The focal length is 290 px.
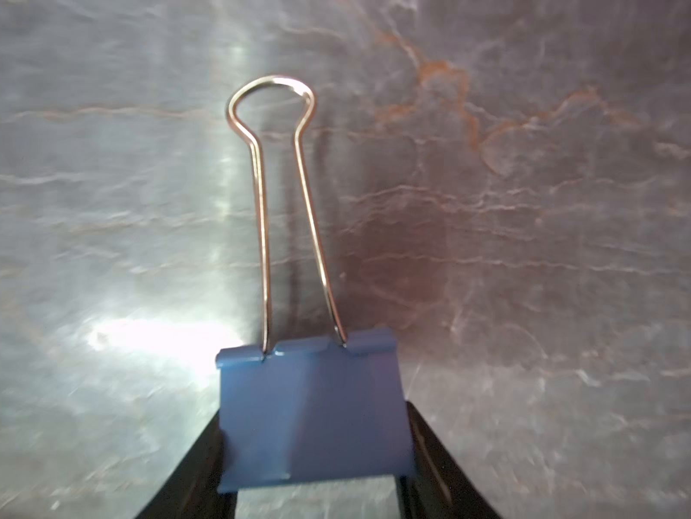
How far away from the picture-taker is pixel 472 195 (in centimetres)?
10.4

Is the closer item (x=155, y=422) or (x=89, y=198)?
(x=89, y=198)

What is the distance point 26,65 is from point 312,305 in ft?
0.369

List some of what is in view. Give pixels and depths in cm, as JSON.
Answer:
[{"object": "blue folded-metal binder clip", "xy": [309, 387], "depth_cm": 8.1}, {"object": "grey marbled table", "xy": [533, 225], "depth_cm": 11.0}]

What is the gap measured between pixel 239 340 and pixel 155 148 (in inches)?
2.68

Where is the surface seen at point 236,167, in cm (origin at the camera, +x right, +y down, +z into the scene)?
(-3.6, -2.8, 9.1)

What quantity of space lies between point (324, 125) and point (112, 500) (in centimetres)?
17.6

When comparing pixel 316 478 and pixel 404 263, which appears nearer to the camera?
pixel 316 478

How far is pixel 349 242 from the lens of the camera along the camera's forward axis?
0.337 ft

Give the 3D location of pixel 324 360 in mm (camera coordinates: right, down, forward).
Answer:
(-6, 27, 85)

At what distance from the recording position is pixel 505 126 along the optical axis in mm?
99

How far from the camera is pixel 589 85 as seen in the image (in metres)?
0.099

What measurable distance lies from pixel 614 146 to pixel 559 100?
2.5 centimetres

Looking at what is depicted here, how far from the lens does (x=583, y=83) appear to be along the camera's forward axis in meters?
0.099

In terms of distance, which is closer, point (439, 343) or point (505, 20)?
point (505, 20)

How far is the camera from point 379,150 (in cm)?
9.6

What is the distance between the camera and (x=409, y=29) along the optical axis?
3.46 inches

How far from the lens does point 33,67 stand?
76mm
